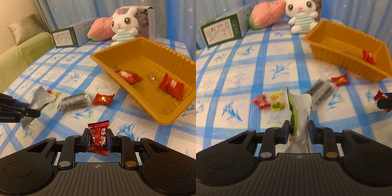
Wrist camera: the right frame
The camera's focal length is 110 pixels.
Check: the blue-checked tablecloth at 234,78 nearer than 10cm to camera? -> no
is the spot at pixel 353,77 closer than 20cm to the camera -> no
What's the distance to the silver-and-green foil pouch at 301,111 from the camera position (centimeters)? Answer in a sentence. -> The silver-and-green foil pouch at 301,111 lies at roughly 15.7cm from the camera.
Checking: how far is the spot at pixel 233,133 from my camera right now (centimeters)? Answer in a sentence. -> The camera sees the spot at pixel 233,133 at a depth of 20.2cm.
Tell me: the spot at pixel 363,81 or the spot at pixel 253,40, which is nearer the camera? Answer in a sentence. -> Of the spot at pixel 363,81 and the spot at pixel 253,40, the camera is closer to the spot at pixel 363,81.
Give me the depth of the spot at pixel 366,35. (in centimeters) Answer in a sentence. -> The distance from the camera to the spot at pixel 366,35 is 30.7cm.
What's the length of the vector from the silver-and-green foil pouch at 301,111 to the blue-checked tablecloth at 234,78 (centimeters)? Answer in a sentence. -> The silver-and-green foil pouch at 301,111 and the blue-checked tablecloth at 234,78 sit about 22.8cm from each other.
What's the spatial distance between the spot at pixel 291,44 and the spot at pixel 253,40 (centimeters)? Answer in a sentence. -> The Euclidean distance from the spot at pixel 291,44 to the spot at pixel 253,40 measures 16.4cm.
